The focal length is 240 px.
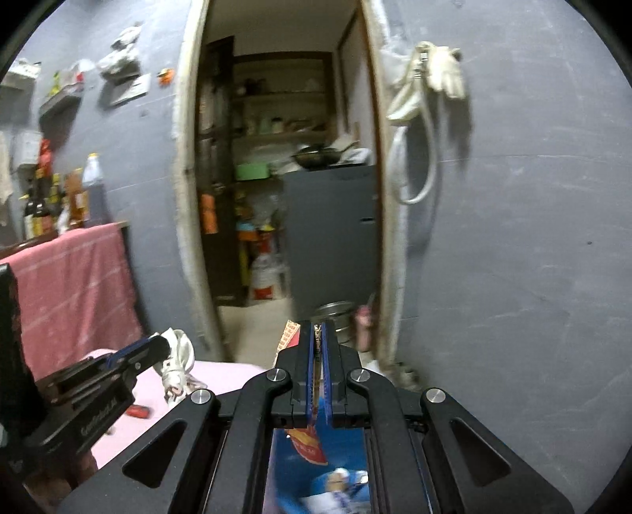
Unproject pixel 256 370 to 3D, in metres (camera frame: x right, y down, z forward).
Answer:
(-0.094, 0.178, 0.369)

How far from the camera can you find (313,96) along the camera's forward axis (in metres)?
1.738

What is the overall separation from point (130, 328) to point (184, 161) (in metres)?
0.574

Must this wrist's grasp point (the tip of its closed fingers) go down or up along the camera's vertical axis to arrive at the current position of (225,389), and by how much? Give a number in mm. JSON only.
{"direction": "down", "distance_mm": 159}

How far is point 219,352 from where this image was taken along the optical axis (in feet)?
2.940

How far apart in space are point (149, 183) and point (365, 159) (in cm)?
114.8

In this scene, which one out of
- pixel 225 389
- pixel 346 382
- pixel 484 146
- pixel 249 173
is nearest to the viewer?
pixel 346 382

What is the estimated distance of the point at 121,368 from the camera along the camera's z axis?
0.113 meters

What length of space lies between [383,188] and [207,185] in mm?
1144

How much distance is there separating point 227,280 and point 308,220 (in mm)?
806

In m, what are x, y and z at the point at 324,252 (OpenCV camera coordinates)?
(0.052, -0.051, 1.191)

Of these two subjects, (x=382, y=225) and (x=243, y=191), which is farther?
(x=243, y=191)

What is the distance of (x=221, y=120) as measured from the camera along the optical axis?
4.341ft

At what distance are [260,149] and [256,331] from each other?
1.401 m

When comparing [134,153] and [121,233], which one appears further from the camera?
[121,233]

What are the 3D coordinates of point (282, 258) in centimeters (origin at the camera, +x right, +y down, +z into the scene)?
(-22.6, -3.6, 176.5)

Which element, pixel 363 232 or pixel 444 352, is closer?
pixel 444 352

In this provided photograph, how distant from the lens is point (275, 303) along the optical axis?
1.700 metres

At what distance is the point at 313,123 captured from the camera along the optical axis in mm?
1841

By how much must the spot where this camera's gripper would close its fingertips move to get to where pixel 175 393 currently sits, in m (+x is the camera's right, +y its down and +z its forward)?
(-0.106, 0.063, 0.014)

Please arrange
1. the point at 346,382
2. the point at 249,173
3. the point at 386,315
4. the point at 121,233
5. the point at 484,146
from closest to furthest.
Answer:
1. the point at 346,382
2. the point at 484,146
3. the point at 121,233
4. the point at 386,315
5. the point at 249,173

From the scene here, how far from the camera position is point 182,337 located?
17.6 centimetres

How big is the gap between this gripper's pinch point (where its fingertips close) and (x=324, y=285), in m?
1.111

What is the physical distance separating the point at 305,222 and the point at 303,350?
1.067 m

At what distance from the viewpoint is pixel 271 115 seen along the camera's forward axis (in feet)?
5.830

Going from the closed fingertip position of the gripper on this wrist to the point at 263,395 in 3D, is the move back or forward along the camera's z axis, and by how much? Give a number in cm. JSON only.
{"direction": "back", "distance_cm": 6.3}

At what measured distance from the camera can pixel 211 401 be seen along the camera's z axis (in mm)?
61
